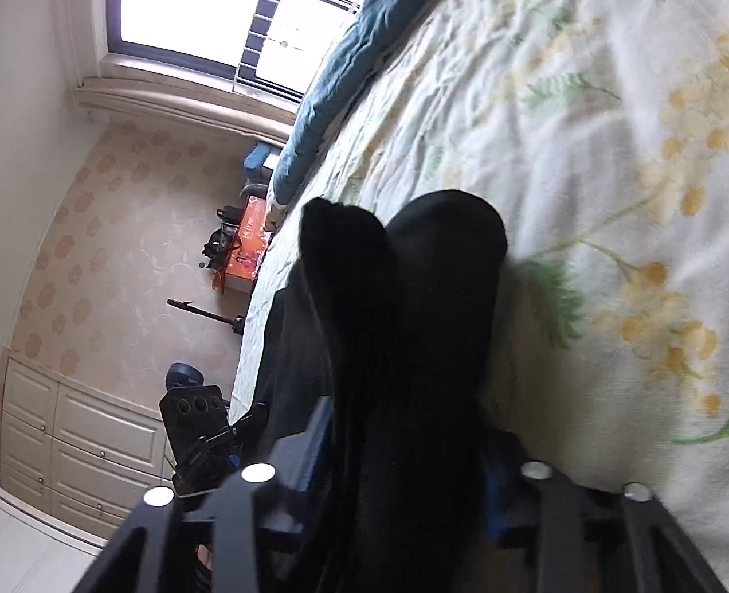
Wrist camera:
What distance separates the spot at (160, 191) from the camera? 221.9 centimeters.
What distance separates the spot at (118, 424) from the camera? 180.0 centimeters.
What distance separates the spot at (287, 469) from the camera? 8.0 centimeters.
What distance separates the spot at (433, 28) from the camera? 37.6 centimeters.
What distance separates the spot at (259, 104) from the camera? 192.0 centimeters.
What distance separates the spot at (569, 347) from the camera? 9.2 centimeters.
Depth of the spot at (496, 117) from the viewer? 17.6 centimeters.
Determine the distance from the spot at (287, 469) to the spot at (569, 347). 8.7 centimeters.
